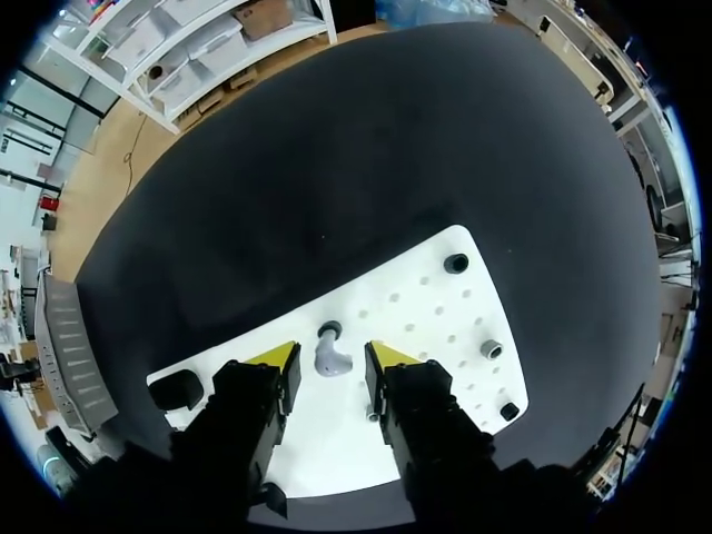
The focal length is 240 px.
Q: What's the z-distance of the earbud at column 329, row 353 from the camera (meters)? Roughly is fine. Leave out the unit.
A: 0.10
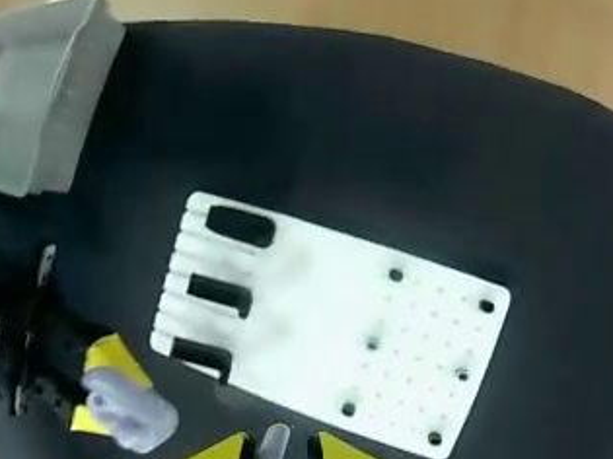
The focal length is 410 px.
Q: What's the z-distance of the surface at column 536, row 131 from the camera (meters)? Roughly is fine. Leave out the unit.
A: 0.32
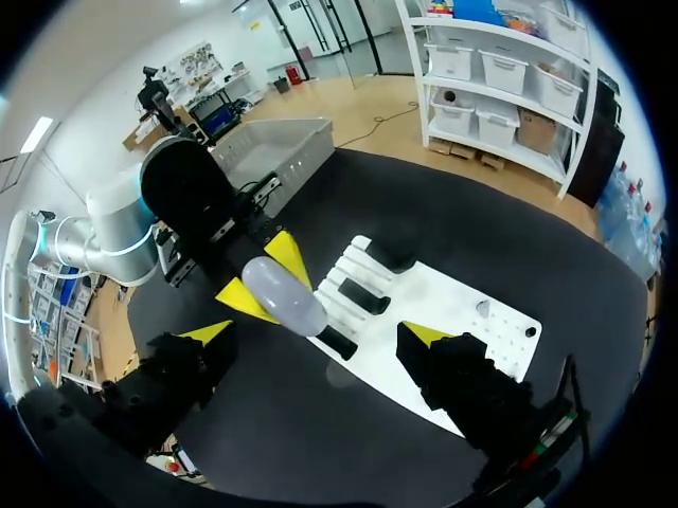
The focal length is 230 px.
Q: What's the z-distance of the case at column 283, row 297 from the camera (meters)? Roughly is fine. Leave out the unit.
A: 0.11
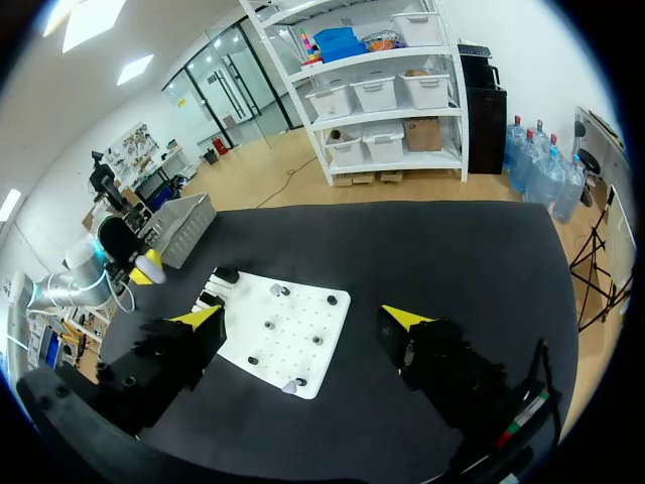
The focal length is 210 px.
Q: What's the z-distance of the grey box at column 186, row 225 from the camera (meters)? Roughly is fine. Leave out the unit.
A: 0.52
